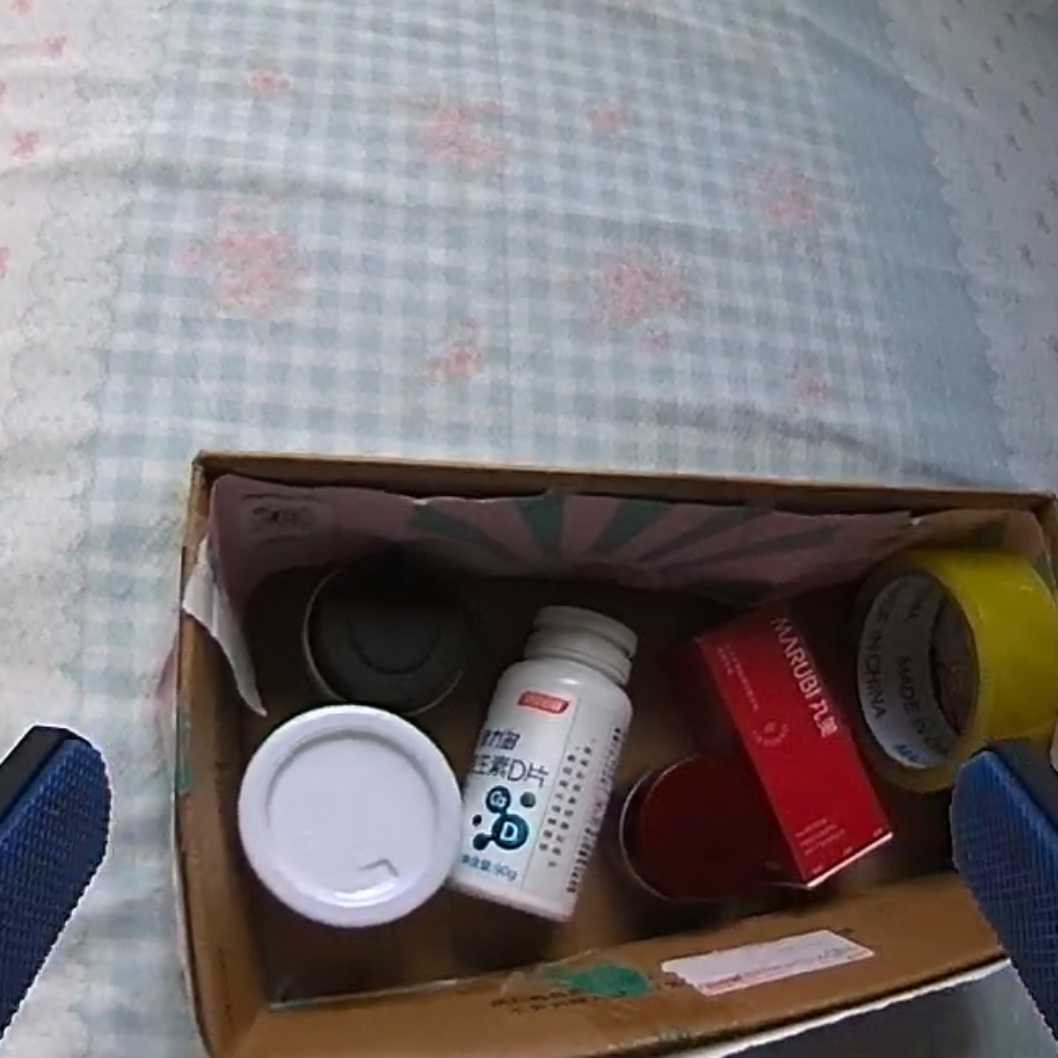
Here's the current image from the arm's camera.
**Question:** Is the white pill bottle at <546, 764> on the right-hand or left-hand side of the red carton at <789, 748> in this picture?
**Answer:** left

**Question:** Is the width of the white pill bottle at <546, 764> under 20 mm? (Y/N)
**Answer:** N

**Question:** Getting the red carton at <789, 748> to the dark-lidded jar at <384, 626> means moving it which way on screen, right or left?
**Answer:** left

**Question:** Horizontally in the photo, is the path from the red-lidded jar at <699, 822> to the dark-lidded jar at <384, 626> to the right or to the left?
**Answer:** left

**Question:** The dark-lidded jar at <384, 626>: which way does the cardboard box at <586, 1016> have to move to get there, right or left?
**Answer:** left

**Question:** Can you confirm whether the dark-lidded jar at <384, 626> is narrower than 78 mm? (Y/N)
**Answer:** Y

